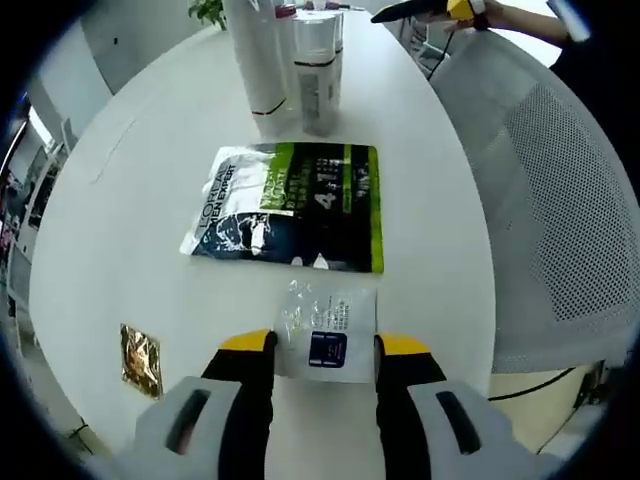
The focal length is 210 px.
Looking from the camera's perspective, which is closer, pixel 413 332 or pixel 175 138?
pixel 413 332

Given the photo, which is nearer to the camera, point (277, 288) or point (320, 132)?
point (277, 288)

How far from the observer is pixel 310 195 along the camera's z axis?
6.59 inches

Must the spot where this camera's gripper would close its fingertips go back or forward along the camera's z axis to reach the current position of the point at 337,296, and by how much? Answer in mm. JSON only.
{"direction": "forward", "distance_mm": 20}

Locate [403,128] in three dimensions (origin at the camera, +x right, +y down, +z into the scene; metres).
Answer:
(0.091, -0.127, 0.206)

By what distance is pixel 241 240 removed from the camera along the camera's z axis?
0.503 feet

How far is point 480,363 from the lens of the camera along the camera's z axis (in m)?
0.12

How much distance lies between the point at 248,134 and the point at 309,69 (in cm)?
10.7

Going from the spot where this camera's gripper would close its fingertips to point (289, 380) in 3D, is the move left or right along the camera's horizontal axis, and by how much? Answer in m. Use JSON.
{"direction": "left", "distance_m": 0.022}

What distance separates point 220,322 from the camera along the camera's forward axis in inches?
5.33

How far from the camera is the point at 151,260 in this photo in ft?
0.49

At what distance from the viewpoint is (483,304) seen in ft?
0.45

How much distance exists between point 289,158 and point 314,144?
2.8 cm

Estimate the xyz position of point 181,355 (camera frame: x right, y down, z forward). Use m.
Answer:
(-0.116, 0.094, 0.123)

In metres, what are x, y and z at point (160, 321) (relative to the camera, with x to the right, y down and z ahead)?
(-0.141, 0.071, 0.131)

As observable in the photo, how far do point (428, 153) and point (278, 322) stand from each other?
0.21m

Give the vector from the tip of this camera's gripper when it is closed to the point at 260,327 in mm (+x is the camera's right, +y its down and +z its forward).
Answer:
(-42, 12, 11)

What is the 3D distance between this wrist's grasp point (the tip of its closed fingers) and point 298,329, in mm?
20

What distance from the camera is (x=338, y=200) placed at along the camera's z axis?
16.7cm

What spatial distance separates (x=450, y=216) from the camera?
167mm

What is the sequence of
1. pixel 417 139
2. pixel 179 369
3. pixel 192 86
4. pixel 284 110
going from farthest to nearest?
1. pixel 192 86
2. pixel 417 139
3. pixel 284 110
4. pixel 179 369

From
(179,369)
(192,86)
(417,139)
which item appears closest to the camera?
(179,369)

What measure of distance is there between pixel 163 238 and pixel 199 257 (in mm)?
52

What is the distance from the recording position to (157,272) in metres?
0.15

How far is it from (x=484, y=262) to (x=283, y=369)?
0.616ft

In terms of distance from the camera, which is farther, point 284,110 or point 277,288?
point 284,110

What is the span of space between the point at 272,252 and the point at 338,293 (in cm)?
5.6
